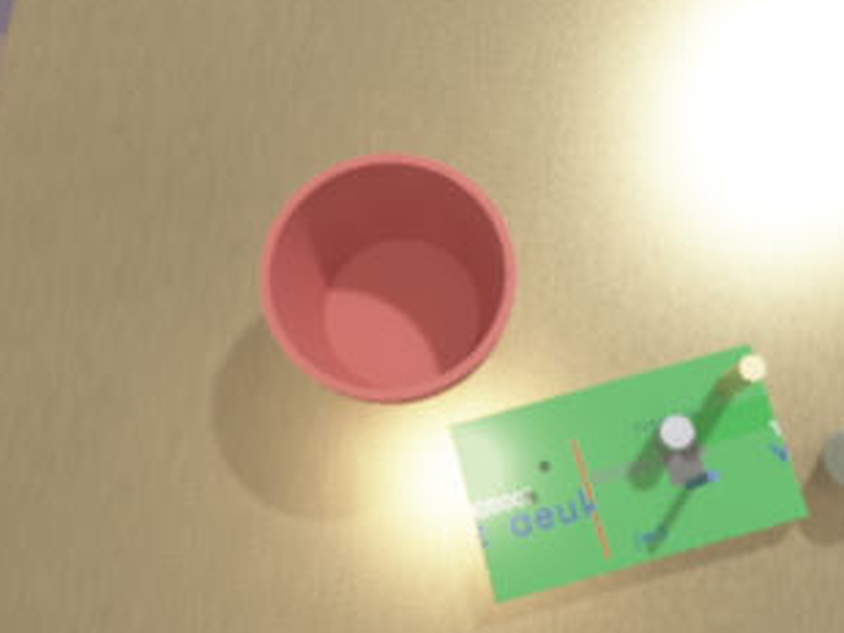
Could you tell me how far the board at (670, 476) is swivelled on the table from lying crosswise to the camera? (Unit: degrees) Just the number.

14

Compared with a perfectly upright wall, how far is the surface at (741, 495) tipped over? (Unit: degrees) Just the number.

90

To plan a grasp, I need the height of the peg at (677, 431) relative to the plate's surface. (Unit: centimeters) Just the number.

2.6

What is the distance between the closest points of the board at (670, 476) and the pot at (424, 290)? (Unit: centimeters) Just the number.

1.5

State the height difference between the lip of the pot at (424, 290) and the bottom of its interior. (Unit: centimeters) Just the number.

6.4

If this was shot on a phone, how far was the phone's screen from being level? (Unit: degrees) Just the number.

15

